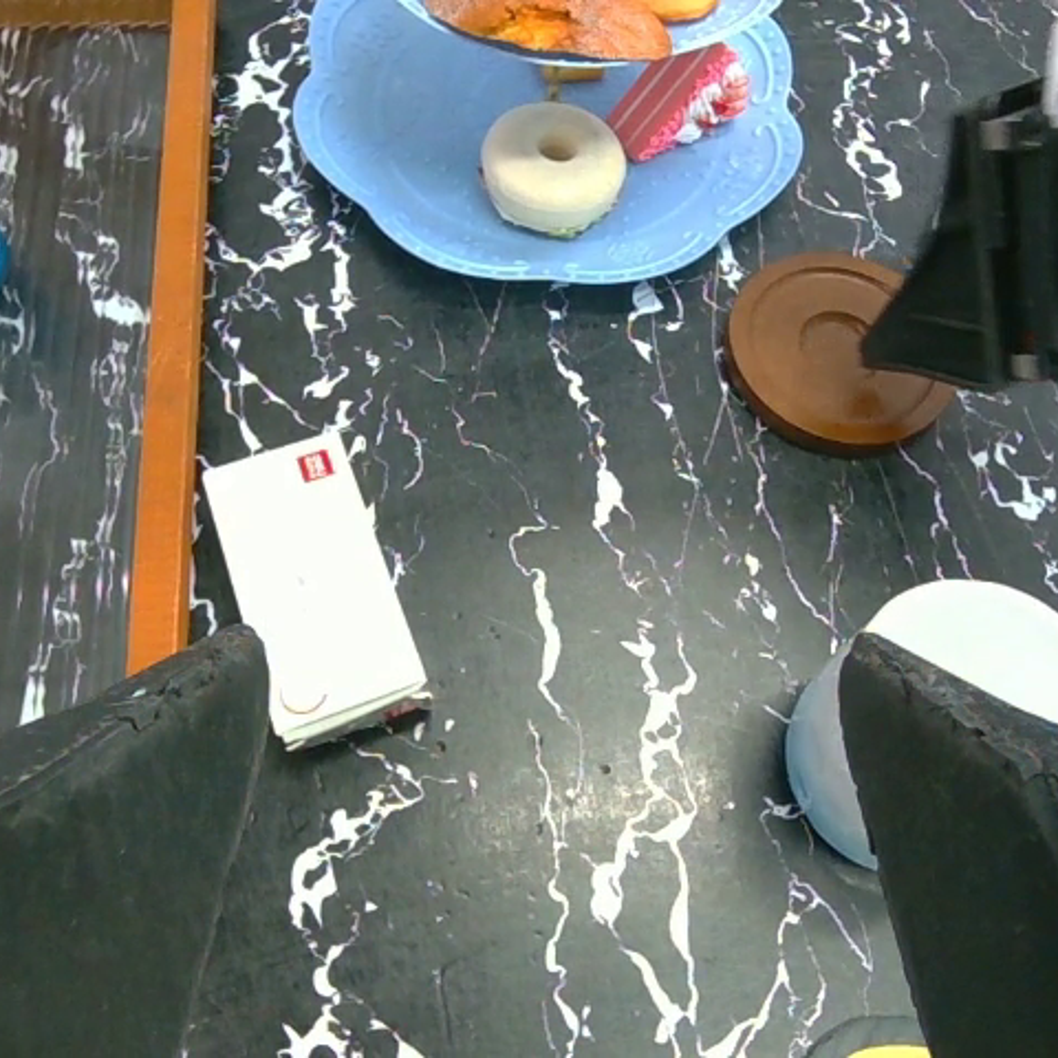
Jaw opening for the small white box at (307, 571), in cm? 5.4 cm.
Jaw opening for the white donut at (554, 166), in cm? 6.8 cm.
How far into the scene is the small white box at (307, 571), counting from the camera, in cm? 35.3 cm.
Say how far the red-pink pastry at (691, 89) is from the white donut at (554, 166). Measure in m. 0.089 m.
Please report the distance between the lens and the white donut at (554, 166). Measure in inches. 17.6 in.
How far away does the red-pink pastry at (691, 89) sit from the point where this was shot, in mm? 474 mm.
